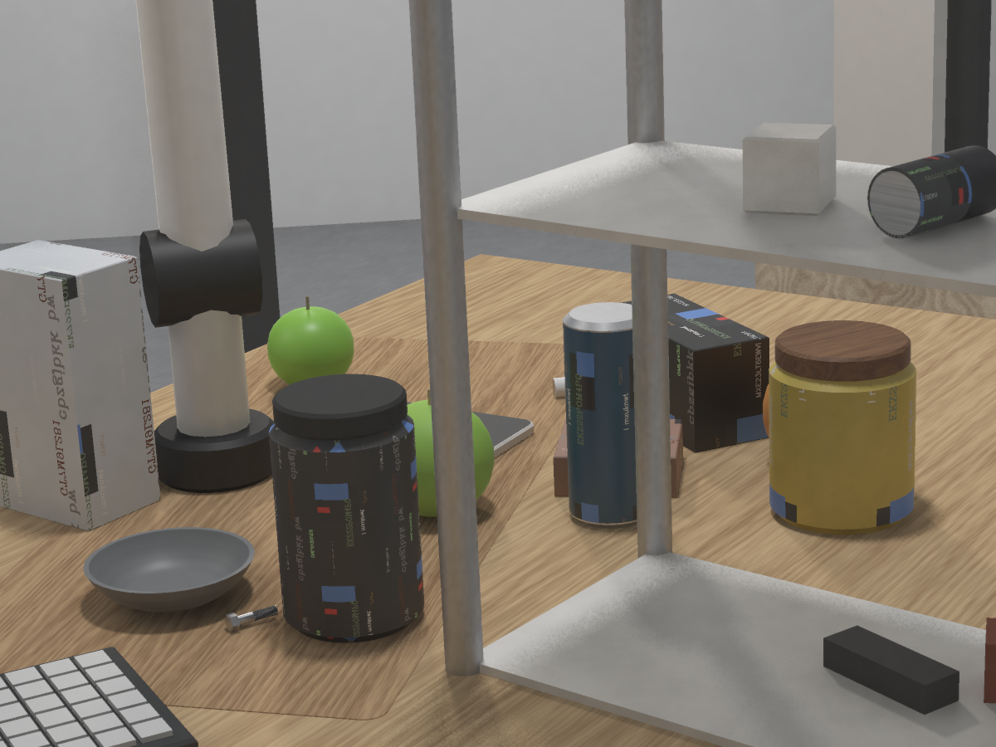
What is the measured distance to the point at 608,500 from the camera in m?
1.344

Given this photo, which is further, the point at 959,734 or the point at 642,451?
the point at 642,451

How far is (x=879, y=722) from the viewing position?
1.080 m

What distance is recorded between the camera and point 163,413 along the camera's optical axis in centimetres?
160.7

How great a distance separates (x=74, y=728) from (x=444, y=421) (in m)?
0.242

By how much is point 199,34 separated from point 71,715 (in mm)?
479

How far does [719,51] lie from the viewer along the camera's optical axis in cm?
486.0

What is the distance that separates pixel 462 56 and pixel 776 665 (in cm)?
378.0

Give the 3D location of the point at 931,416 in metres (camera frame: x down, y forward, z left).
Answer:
(0.030, 1.529, -0.306)

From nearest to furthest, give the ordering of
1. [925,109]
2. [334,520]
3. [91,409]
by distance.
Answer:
1. [334,520]
2. [91,409]
3. [925,109]

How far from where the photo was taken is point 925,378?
1611 mm

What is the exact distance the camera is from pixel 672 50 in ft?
15.917

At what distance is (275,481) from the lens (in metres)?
1.198

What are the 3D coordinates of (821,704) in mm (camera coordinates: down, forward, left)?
(168, 1102, -164)

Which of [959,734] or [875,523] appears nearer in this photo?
[959,734]

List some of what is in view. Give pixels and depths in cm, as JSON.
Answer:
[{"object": "bowl", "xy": [169, 568], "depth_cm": 130.7}, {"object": "battery", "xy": [933, 192], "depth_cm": 98.2}]

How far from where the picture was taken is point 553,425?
1543 mm

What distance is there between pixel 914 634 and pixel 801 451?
6.87 inches
